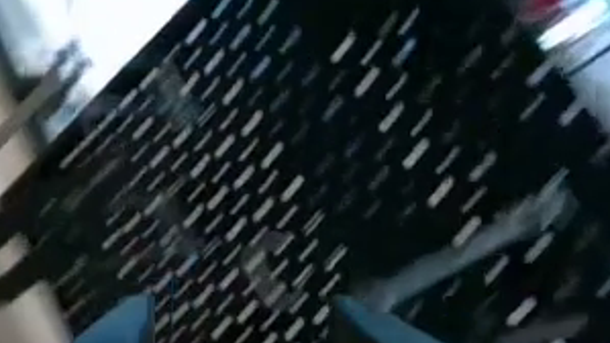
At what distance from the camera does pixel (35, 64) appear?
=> 707 mm
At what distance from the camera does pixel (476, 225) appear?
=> 384 mm
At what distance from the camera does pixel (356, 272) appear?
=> 413 mm
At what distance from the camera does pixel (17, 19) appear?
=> 736 mm
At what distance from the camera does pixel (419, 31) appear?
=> 405 mm
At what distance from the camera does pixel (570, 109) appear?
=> 370 mm
